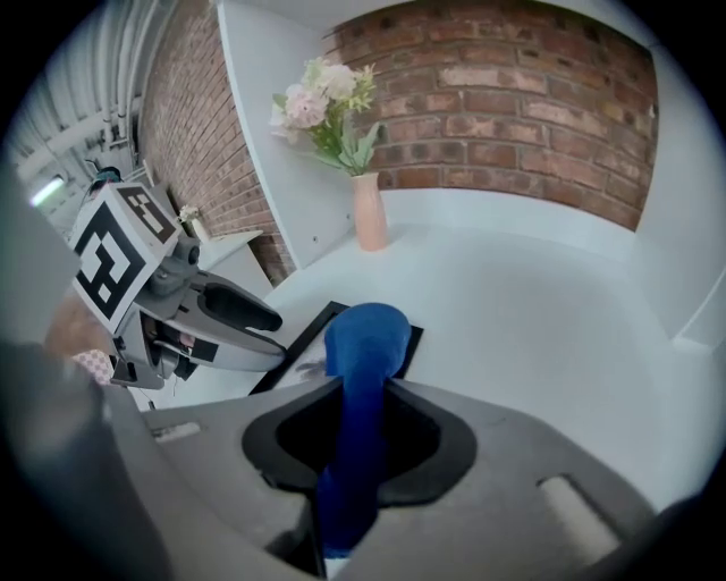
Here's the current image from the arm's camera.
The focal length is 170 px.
Looking through the camera, the surface at (x=440, y=170) is about 33 cm away.
Taking depth into account, the surface at (x=419, y=289) and the blue cloth near (x=365, y=340) are 12 cm apart.
Along the camera's viewing axis, the blue cloth near (x=365, y=340) is 11 cm out.
From the look of it, the surface at (x=278, y=402) is 6 cm from the camera.
Looking through the camera, the surface at (x=419, y=289) is about 21 cm away.
From the lens, the surface at (x=404, y=401) is about 7 cm away.
